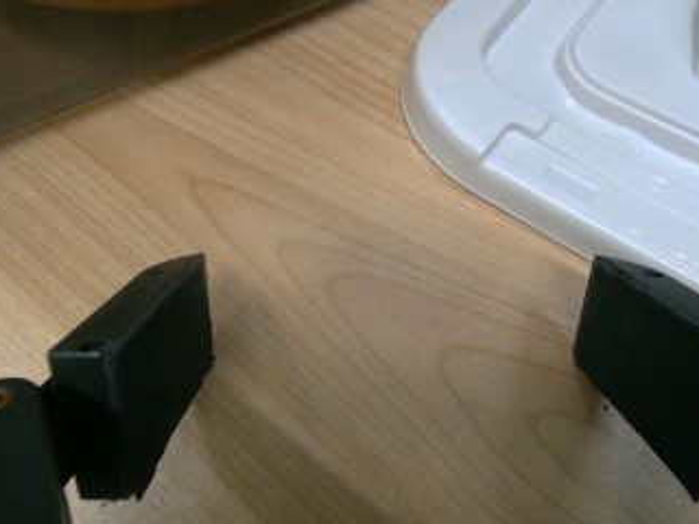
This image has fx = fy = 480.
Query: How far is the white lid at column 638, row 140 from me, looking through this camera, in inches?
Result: 4.7 inches
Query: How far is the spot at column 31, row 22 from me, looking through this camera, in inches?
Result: 5.4 inches
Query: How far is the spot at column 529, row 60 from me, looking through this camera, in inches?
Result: 5.2 inches
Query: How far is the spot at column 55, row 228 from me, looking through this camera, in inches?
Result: 4.6 inches
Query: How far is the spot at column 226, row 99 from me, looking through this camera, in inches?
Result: 5.4 inches
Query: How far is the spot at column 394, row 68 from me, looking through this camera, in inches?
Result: 5.6 inches
